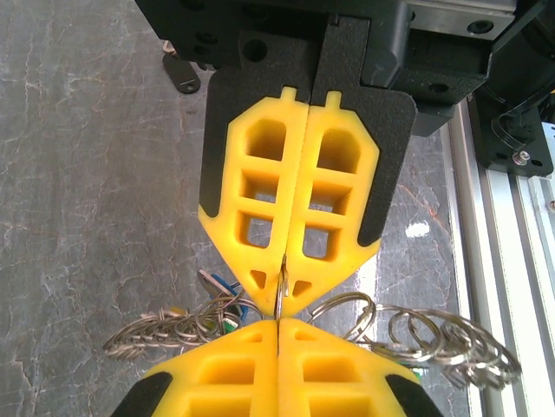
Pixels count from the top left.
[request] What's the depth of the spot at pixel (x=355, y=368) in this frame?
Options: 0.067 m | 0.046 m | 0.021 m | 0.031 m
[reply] 0.067 m
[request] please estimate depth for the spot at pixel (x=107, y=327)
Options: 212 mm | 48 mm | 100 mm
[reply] 212 mm
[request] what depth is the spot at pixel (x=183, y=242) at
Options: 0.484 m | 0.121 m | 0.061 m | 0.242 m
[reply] 0.242 m
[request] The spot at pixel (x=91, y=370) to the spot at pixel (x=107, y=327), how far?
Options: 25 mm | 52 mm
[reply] 25 mm
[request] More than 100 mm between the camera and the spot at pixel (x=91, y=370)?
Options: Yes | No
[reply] Yes
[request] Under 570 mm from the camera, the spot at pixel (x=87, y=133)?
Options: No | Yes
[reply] Yes
